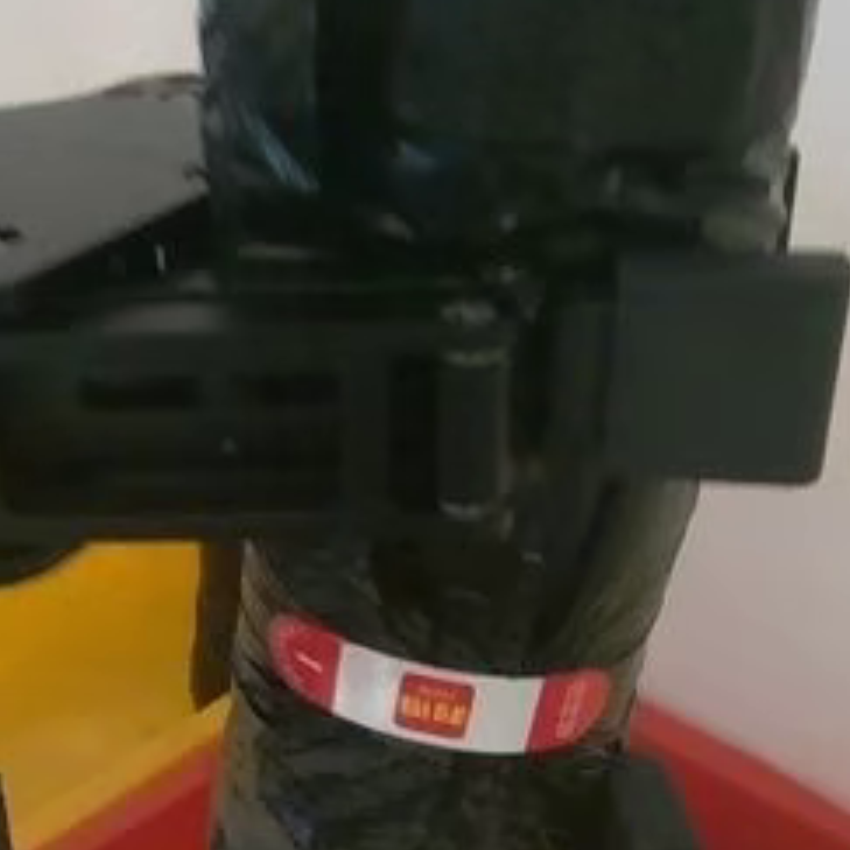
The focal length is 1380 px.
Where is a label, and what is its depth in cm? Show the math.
Location: (397, 697)
Edge pixels: (278, 667), (595, 722)
Apparent size = sqrt((595 - 278)^2 + (722 - 667)^2) = 322 px
Physical size: about 3.3 cm
Distance from the camera = focal length * physical size / apparent size = 1380 * 3.3 / 322 = 14.1 cm
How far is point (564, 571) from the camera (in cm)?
12.5
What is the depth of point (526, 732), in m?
0.14
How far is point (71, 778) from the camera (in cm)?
51.4
